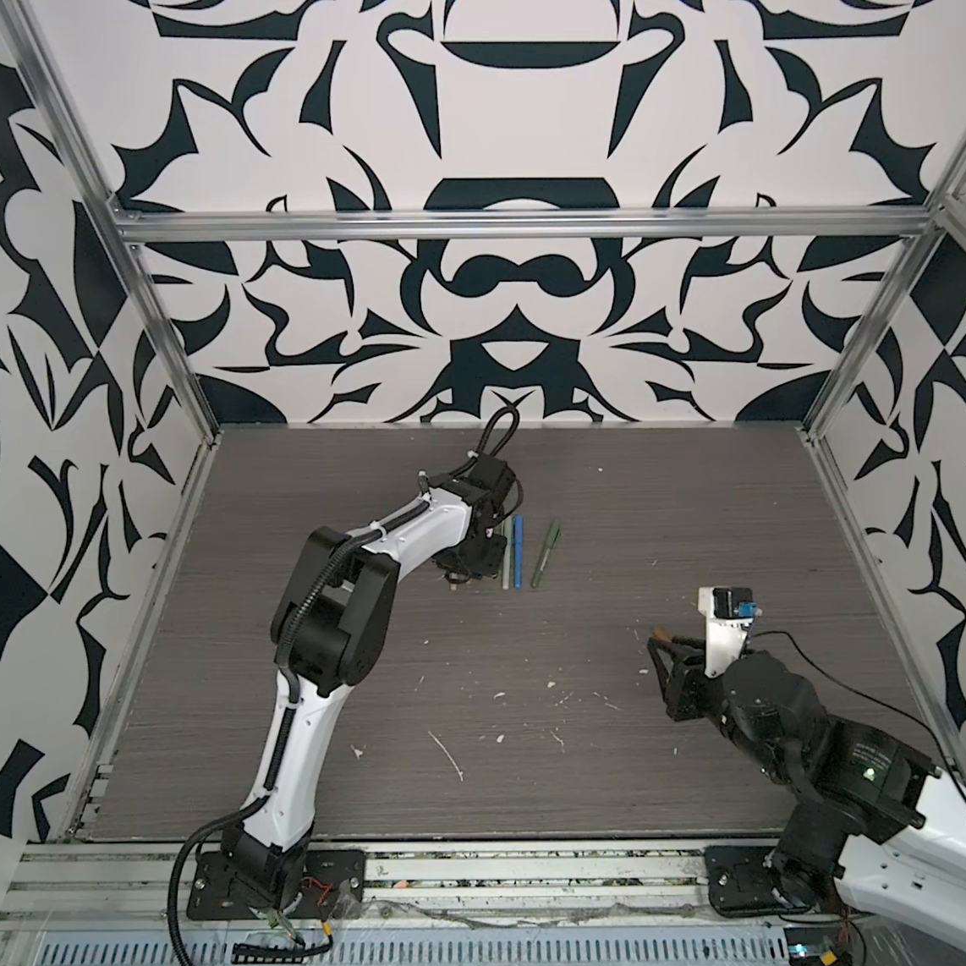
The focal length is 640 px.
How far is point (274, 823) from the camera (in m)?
0.634
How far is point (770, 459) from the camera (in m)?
1.236
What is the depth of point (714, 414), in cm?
129.8
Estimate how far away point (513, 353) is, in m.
1.176
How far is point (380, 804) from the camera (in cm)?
81.5
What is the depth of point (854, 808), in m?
0.516
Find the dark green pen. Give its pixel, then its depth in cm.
(551, 541), 106.7 cm
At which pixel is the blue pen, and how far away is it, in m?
(518, 524), 1.090 m
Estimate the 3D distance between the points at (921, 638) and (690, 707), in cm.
56.1
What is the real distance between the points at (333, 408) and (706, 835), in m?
0.945
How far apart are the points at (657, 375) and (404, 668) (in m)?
0.713
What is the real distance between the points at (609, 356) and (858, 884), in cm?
85.8
